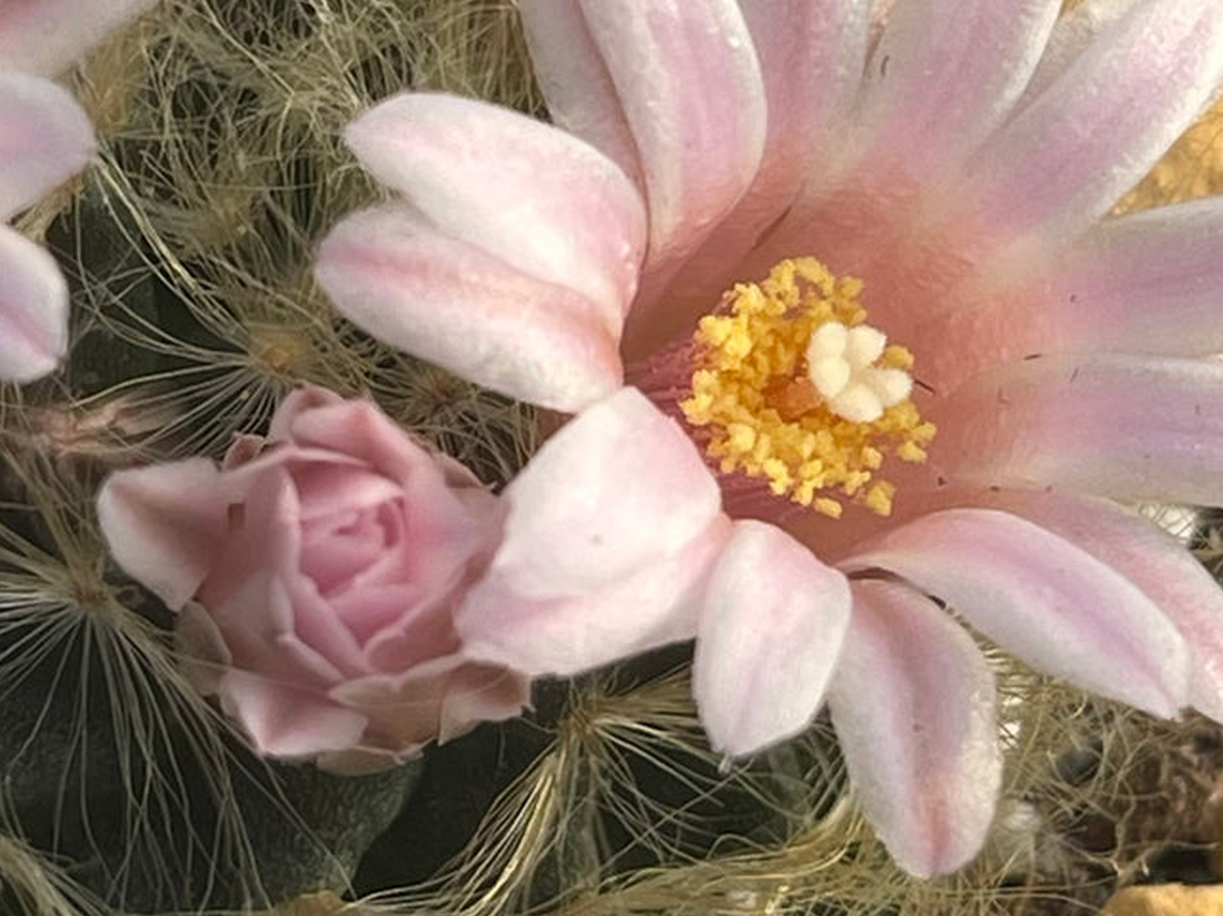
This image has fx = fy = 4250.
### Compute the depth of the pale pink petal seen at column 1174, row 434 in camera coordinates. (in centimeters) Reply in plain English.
The depth of the pale pink petal seen at column 1174, row 434 is 10.4 centimeters.

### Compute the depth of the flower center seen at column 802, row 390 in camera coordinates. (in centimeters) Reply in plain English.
The depth of the flower center seen at column 802, row 390 is 11.2 centimeters.

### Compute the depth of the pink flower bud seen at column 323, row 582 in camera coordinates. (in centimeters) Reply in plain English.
The depth of the pink flower bud seen at column 323, row 582 is 10.1 centimeters.

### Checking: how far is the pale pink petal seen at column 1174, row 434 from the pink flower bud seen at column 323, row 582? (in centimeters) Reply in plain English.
The estimated distance from the pink flower bud seen at column 323, row 582 to the pale pink petal seen at column 1174, row 434 is 2.1 centimeters.

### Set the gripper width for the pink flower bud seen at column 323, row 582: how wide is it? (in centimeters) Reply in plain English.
The breadth of the pink flower bud seen at column 323, row 582 is about 1.0 centimeters.

